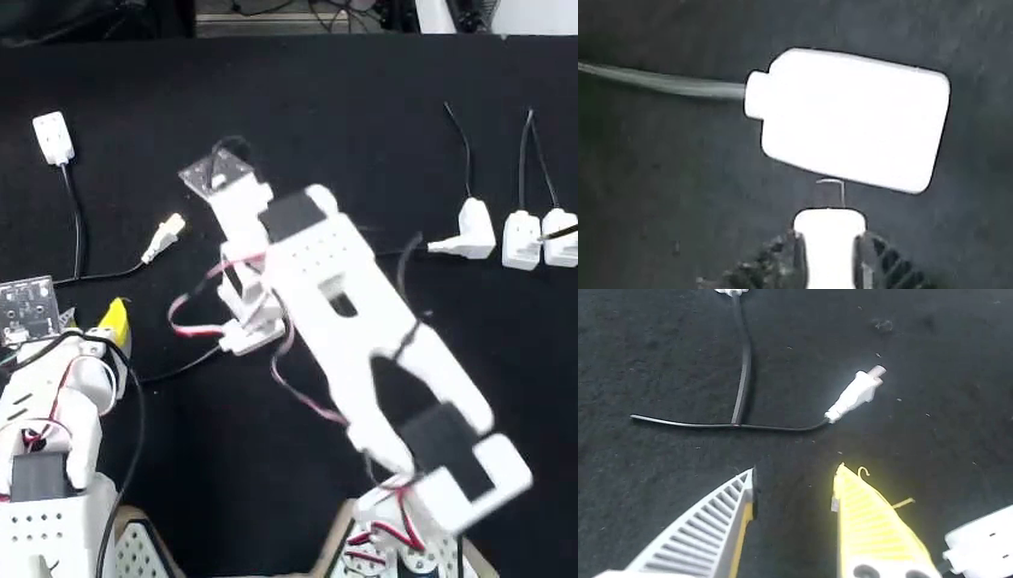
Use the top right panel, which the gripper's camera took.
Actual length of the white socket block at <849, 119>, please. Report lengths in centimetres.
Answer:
5.5 centimetres.
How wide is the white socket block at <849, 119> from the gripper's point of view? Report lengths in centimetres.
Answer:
3.3 centimetres.
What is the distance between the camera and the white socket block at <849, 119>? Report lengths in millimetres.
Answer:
158 millimetres.
